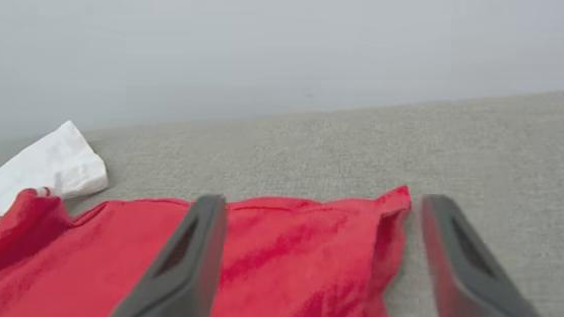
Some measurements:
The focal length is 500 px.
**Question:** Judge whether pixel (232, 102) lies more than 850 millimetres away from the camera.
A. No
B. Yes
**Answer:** A

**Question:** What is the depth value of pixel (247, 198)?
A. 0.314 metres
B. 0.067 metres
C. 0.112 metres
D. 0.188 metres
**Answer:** A

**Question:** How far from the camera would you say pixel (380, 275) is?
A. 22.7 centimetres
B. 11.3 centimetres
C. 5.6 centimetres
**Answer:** A

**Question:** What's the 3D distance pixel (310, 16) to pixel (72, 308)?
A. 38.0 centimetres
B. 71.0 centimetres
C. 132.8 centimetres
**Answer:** A

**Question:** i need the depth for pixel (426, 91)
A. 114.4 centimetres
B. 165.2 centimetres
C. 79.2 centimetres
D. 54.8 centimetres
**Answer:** D

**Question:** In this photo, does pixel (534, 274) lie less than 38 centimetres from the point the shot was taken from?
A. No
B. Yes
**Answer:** B

